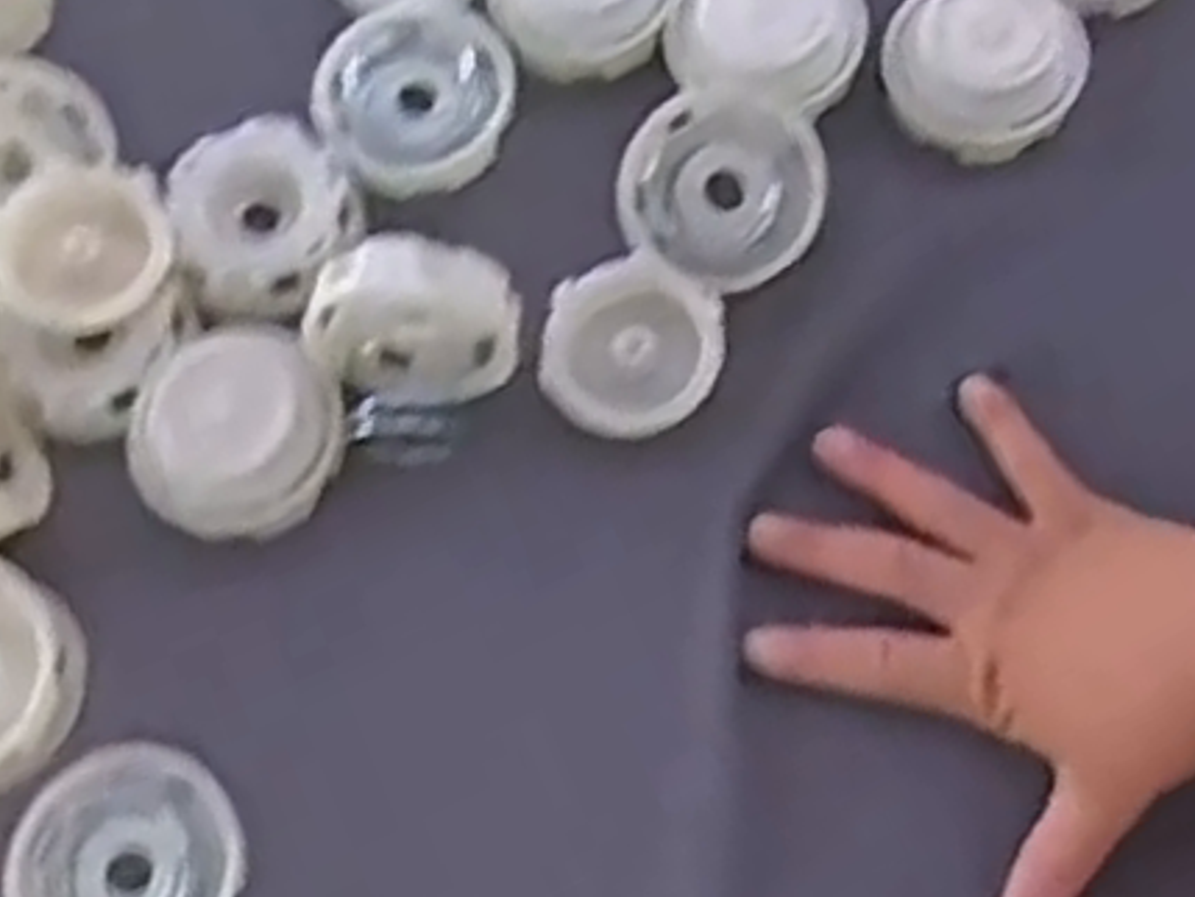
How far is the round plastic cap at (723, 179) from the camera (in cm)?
55.6
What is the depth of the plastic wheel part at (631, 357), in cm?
54.6
